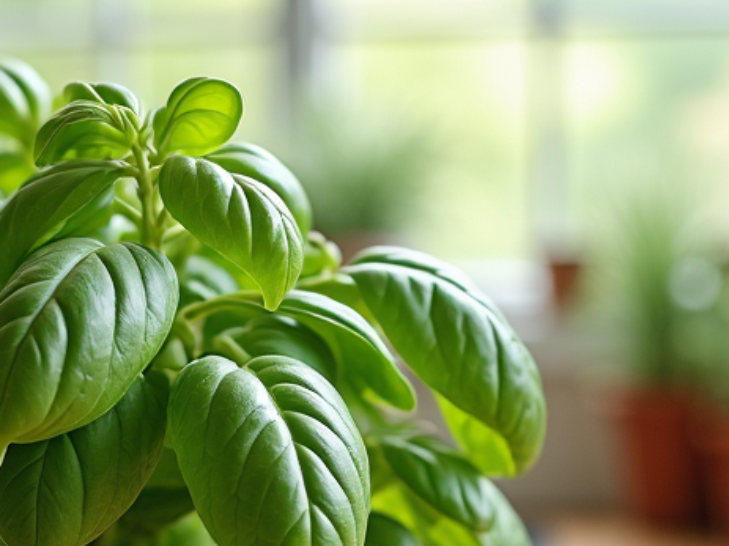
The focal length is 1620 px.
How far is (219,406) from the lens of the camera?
431 millimetres

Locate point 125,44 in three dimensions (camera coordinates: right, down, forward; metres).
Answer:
(-0.38, -0.36, 2.60)

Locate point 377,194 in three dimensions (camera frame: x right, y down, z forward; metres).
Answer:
(0.02, -0.11, 2.21)

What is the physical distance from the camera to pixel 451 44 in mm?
2572

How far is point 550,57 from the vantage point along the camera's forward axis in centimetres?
255

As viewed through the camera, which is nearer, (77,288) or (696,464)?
(77,288)

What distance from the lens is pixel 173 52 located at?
2.60m

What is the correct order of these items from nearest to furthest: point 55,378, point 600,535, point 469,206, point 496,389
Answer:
point 55,378 < point 496,389 < point 600,535 < point 469,206

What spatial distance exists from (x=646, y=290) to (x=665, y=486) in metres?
0.28

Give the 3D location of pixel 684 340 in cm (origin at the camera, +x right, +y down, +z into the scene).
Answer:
(42, 9, 219)

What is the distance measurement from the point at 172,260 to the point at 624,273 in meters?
1.73

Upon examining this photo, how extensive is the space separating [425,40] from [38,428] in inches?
86.9

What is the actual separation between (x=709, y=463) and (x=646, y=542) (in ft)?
0.52

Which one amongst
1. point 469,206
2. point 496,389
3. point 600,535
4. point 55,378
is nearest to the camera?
point 55,378

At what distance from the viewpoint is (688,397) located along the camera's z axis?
2.22m

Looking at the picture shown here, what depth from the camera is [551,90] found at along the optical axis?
2.55 meters

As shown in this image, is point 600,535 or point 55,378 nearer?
point 55,378

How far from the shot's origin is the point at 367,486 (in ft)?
1.46

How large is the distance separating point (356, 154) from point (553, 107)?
1.46ft

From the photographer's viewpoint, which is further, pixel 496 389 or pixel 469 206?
pixel 469 206

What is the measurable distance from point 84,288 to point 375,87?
218 cm

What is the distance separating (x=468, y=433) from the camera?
1.90ft

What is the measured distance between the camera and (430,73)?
8.46ft
